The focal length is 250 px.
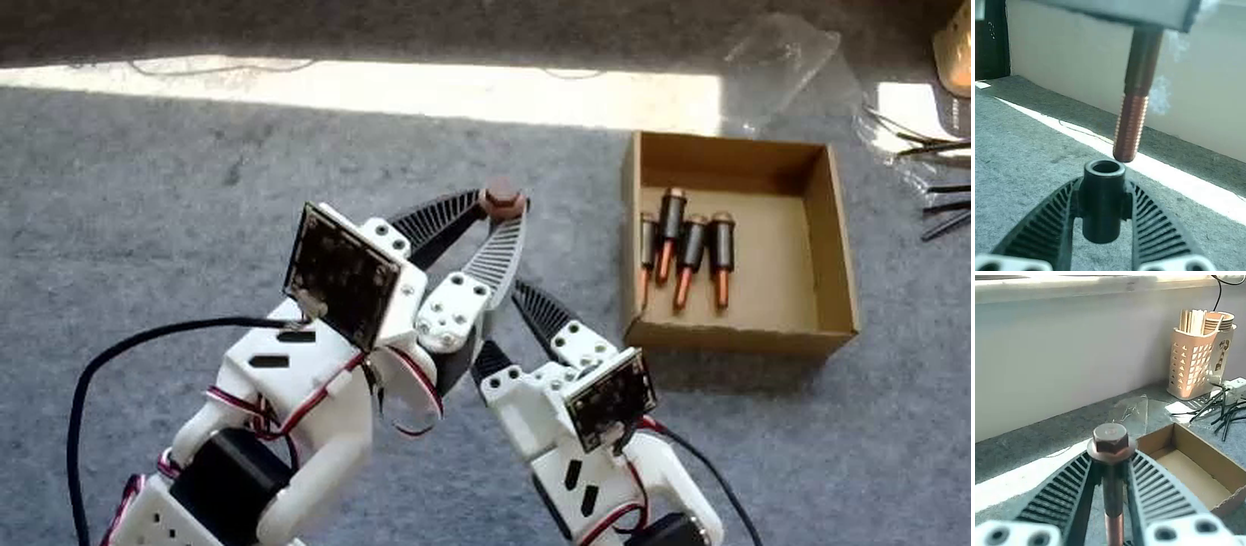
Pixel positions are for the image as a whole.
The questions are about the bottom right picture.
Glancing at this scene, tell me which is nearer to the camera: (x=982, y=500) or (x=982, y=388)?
(x=982, y=500)

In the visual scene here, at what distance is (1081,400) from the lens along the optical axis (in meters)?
0.585

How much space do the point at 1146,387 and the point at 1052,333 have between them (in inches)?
11.65

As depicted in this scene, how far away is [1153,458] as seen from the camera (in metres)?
0.444

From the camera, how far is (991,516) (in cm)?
35.3

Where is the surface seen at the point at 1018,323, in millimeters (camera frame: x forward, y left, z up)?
(438, 156, 148)

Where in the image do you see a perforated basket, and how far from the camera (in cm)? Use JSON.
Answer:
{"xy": [1197, 357], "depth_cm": 55.9}

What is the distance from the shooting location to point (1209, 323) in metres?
0.567

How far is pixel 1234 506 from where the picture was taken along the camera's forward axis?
1.151 feet

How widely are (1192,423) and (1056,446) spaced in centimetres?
28.4

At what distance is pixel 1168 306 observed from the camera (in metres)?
0.608

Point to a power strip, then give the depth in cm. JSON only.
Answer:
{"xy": [1245, 388], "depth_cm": 58.6}

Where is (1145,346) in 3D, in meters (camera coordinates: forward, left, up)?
(0.623, -0.087, 0.157)

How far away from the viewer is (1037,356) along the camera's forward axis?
481 mm

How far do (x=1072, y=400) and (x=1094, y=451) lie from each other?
1.534ft

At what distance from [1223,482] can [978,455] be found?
1.362 feet

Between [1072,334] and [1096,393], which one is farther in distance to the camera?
[1096,393]

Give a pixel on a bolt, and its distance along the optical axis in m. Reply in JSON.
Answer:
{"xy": [1111, 439], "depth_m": 0.105}

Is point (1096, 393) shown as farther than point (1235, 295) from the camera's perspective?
No

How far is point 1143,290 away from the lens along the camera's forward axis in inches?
20.04
